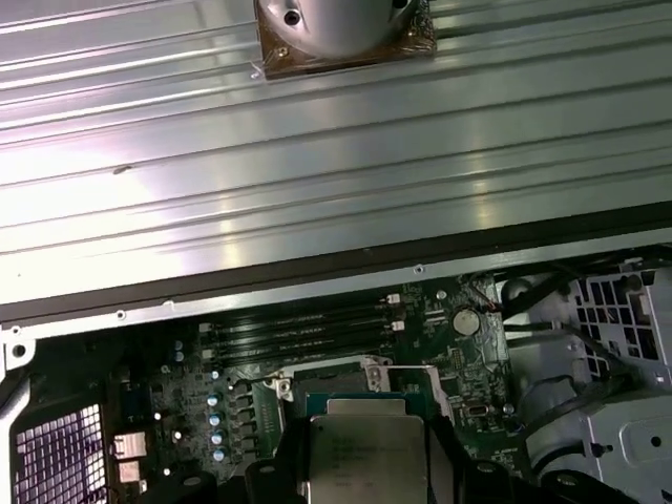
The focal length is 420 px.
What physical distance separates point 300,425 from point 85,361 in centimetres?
17.2

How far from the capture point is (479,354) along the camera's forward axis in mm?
327

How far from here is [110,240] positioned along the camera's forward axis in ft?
1.26

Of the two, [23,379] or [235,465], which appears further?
[235,465]

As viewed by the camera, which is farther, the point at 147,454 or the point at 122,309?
the point at 147,454

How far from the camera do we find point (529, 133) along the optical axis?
376mm

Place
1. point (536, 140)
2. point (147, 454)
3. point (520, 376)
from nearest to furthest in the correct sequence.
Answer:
1. point (147, 454)
2. point (520, 376)
3. point (536, 140)

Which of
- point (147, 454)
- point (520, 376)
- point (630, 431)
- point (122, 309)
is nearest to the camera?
point (122, 309)

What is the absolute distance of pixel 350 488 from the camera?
5.81 inches

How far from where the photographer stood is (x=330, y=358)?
0.33 m

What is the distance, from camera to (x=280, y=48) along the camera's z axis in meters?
0.38

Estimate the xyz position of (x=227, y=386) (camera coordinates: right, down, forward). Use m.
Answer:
(-0.085, 0.102, 0.330)

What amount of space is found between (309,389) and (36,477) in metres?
0.18

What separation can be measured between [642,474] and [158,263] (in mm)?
386

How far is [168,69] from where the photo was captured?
397 mm

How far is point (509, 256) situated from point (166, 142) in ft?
1.08

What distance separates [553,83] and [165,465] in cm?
46.8

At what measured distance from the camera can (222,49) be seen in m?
0.40

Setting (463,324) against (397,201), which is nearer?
(463,324)

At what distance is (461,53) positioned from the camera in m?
0.39

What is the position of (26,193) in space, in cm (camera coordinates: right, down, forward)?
(-29.4, -6.2, 39.2)

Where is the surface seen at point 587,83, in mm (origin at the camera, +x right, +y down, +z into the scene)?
(233, -161, 378)
